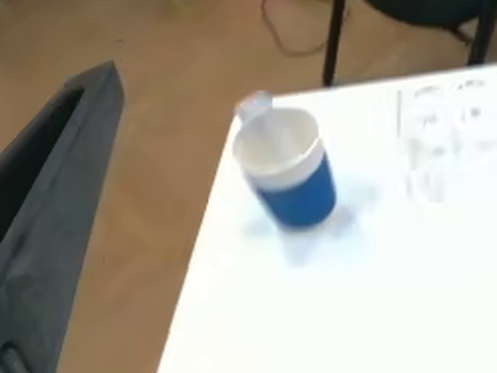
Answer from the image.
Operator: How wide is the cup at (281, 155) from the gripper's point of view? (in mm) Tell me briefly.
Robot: The breadth of the cup at (281, 155) is about 62 millimeters.
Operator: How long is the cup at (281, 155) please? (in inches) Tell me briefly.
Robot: Physically, the cup at (281, 155) is about 4.2 inches in length.
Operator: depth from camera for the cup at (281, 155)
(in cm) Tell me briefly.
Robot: The distance between the lens and the cup at (281, 155) is 54.4 centimeters.
